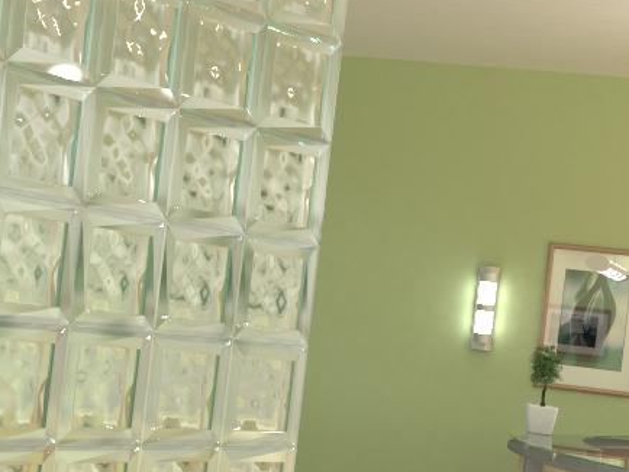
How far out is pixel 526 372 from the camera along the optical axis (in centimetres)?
897

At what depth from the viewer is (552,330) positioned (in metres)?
8.97

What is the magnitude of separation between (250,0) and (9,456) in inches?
37.4

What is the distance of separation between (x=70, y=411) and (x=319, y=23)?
3.01 feet

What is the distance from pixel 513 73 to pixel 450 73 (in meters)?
0.43

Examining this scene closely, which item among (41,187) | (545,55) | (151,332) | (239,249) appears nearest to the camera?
(41,187)

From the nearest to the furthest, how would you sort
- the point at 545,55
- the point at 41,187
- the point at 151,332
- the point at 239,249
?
the point at 41,187 → the point at 151,332 → the point at 239,249 → the point at 545,55

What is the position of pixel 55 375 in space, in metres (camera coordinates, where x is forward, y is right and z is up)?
(2.08, -0.43, -0.23)

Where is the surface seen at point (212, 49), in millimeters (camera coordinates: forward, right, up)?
(2334, -185, 335)

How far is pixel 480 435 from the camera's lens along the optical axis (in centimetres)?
896

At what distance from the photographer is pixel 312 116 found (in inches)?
99.3

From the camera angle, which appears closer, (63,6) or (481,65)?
(63,6)

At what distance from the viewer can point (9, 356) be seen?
200cm

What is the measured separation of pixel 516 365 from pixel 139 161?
277 inches

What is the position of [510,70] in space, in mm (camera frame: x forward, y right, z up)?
(9120, 1346, 1139)

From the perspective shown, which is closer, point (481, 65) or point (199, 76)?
point (199, 76)

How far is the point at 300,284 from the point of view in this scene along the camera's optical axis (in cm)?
252

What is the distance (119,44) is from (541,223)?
23.4 ft

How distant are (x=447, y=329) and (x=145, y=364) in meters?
6.91

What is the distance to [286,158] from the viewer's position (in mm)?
2481

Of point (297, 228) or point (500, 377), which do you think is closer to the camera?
point (297, 228)

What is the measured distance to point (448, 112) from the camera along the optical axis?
9140mm

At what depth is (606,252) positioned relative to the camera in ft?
29.4
